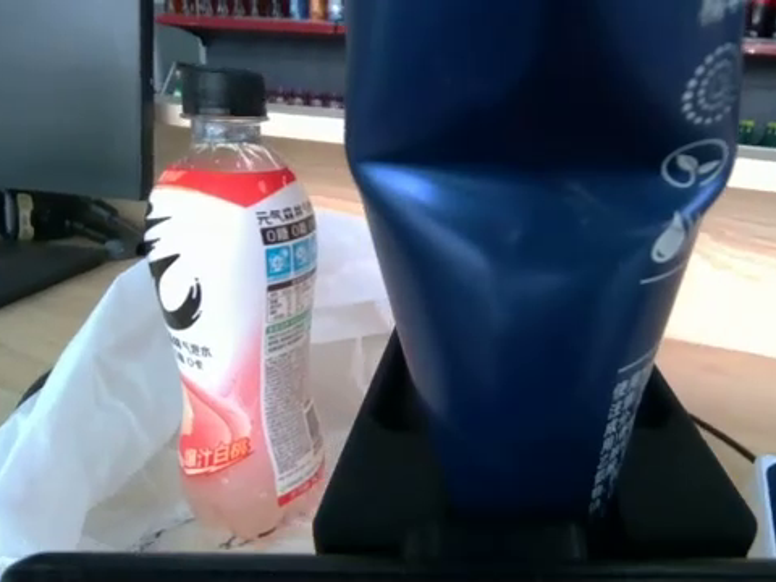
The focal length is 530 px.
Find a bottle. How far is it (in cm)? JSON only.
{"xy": [235, 307], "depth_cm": 21.0}
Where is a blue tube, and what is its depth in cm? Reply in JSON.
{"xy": [534, 243], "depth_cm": 4.9}
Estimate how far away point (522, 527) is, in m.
0.066
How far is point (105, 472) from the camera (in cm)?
24.0
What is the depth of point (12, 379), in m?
0.387
